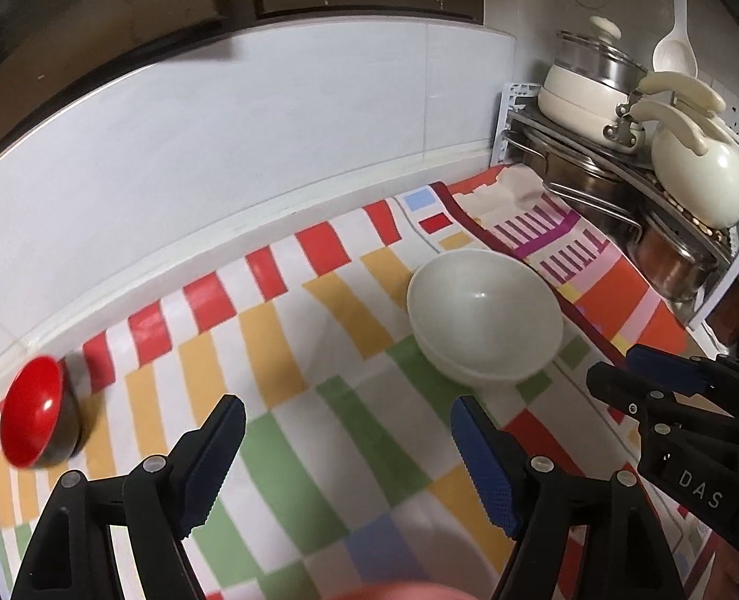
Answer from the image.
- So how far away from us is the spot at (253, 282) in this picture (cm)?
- About 29.6 cm.
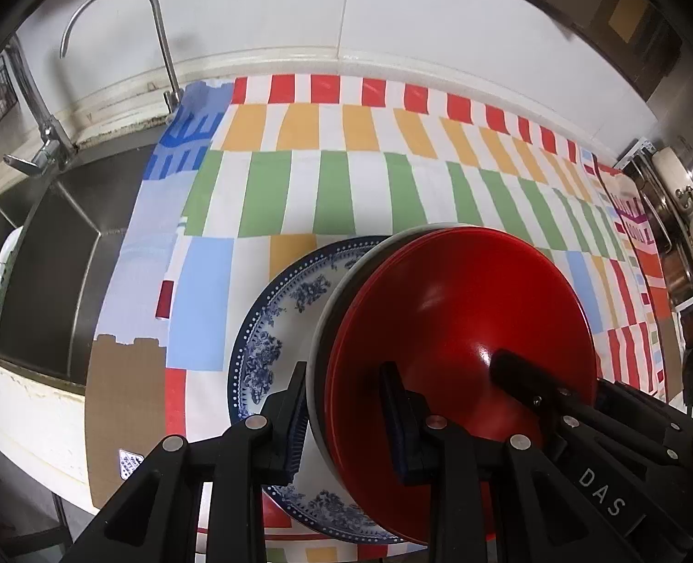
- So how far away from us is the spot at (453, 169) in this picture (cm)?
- About 27.9 cm.
